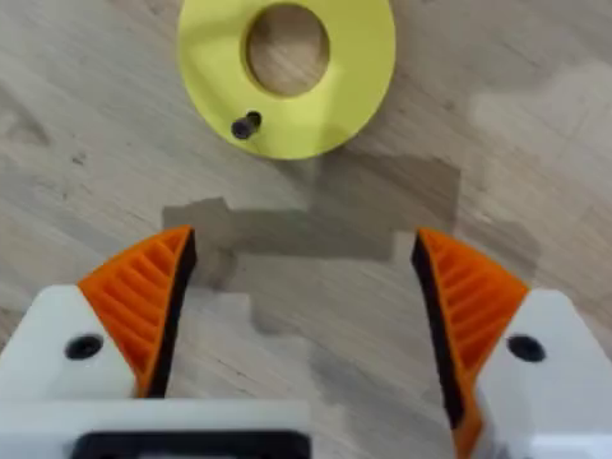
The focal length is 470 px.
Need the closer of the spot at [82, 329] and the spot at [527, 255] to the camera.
Of the spot at [82, 329] and the spot at [527, 255], the shallower in depth is the spot at [82, 329].
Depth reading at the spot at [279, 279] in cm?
From the lens, the spot at [279, 279] is about 24.1 cm away.
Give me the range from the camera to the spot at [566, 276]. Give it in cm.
Looking through the camera, the spot at [566, 276] is about 23.2 cm away.
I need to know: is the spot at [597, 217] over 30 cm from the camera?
No
